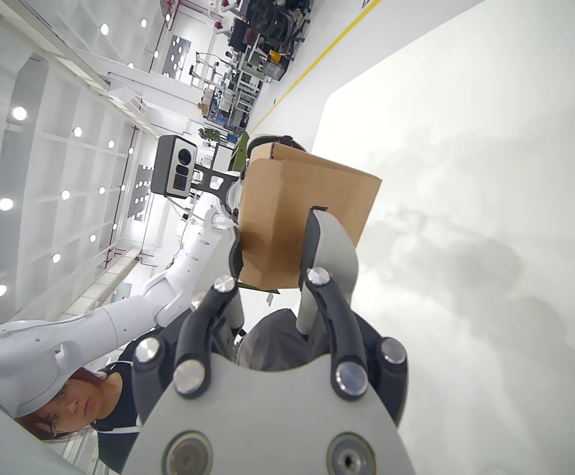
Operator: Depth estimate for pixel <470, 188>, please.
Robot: 0.23 m
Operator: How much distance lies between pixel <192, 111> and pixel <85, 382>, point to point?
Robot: 5.51 m
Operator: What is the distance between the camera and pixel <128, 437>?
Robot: 0.51 m
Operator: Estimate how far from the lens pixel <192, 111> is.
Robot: 4.86 m
